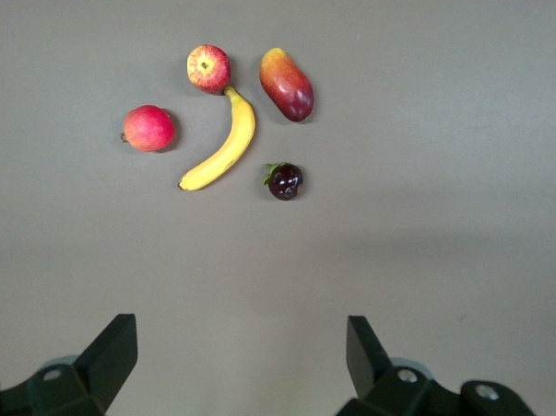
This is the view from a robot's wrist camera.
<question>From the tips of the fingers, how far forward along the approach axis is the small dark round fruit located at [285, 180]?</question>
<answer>About 41.7 centimeters, forward only.</answer>
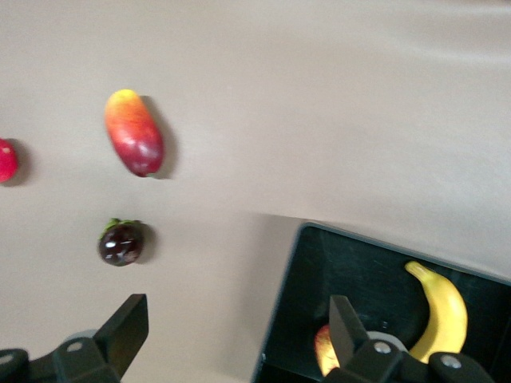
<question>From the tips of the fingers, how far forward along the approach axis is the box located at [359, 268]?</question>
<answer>About 25.7 centimeters, forward only.</answer>
